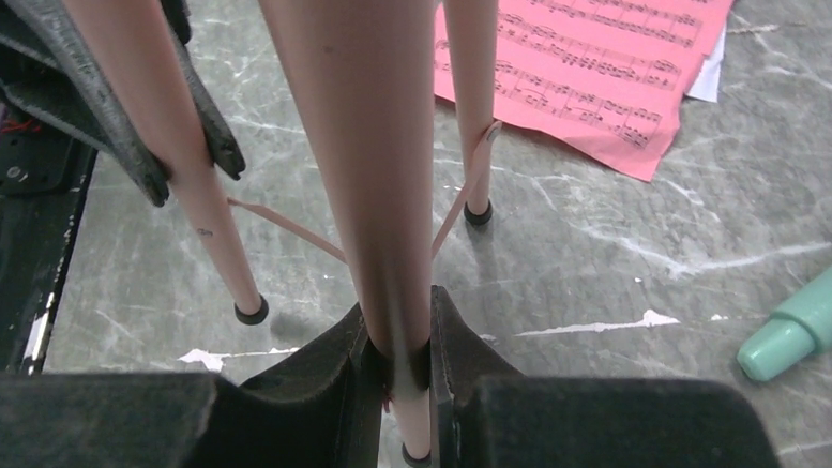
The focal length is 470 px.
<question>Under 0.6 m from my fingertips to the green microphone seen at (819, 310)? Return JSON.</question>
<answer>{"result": true}</answer>
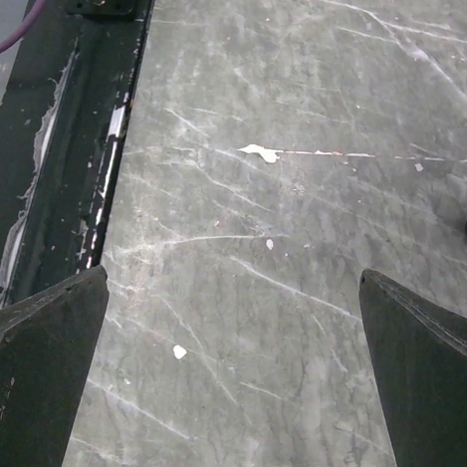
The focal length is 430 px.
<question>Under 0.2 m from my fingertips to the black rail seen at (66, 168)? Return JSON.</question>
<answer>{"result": false}</answer>
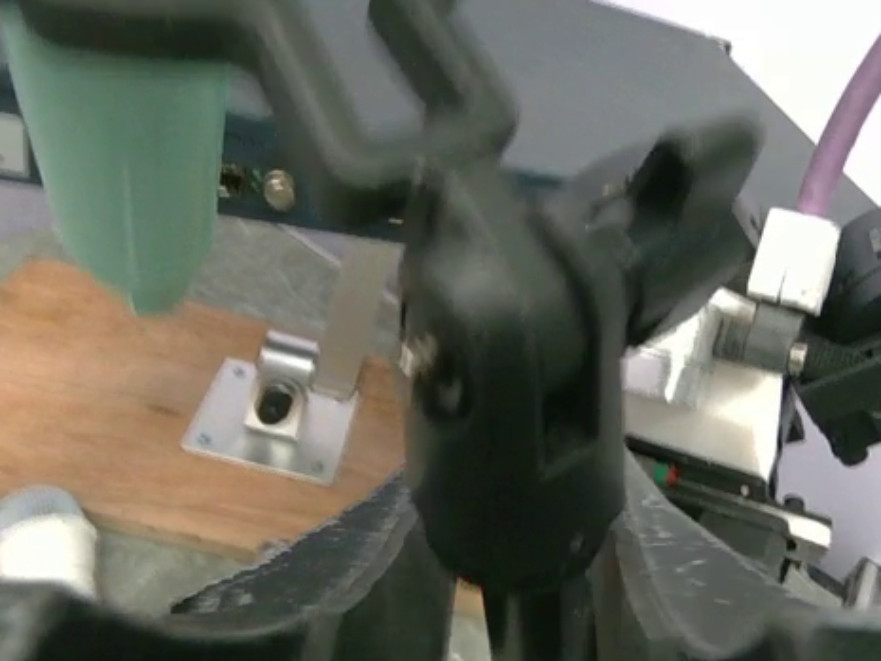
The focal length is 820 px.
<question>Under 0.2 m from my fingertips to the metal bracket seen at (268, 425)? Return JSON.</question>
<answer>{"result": false}</answer>
